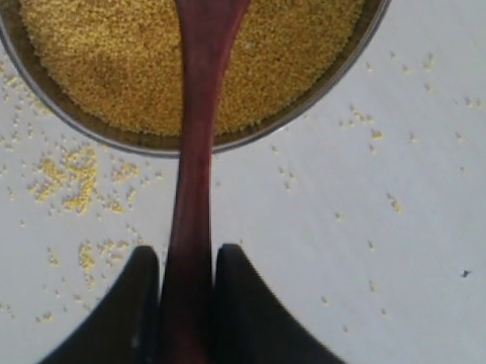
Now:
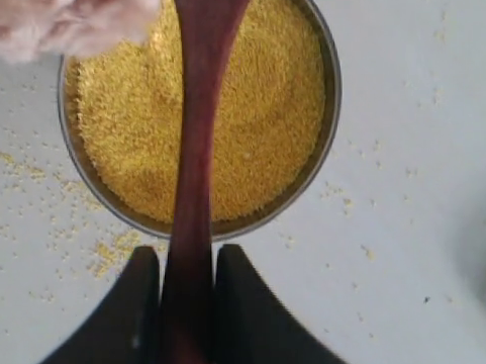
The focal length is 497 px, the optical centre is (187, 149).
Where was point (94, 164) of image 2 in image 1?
[31, 38]
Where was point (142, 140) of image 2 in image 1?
[103, 11]
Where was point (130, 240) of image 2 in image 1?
[85, 158]
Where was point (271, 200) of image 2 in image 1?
[272, 113]
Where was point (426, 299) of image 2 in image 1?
[465, 273]
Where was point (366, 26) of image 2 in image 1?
out of view
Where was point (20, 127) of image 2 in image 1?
out of view
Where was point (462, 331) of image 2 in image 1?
out of view
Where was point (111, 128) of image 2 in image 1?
out of view
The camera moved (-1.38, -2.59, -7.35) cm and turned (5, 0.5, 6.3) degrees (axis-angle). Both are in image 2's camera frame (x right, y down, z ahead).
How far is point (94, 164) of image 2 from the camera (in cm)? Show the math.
Same point in image 1: (31, 38)
Lens distortion: small
Corrected for the turn = (31, 38) rotated by (-5, -0.5, -6.3) degrees = (20, 100)
Disparity in x = 20 - 94 = -74 px
Pixels from centre = 20 - 187 = -167 px
Depth = (focal length * move right - pixels from centre * move ahead) / disparity = (497 * (-1.38) - (-167) * (-7.35)) / (-74) = (-685.86 - 1227.45) / (-74) = -1913.31 / (-74) = 25.9 cm
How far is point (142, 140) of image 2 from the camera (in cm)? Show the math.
Same point in image 1: (103, 11)
Lens distortion: small
Corrected for the turn = (103, 11) rotated by (-5, -0.5, -6.3) degrees = (88, 66)
Disparity in y = 66 - 140 = -74 px
Pixels from centre = 66 - 149 = -83 px
Depth = (focal length * move down - pixels from centre * move ahead) / disparity = (497 * (-2.59) - (-83) * (-7.35)) / (-74) = (-1287.23 - 610.05) / (-74) = -1897.28 / (-74) = 25.6 cm
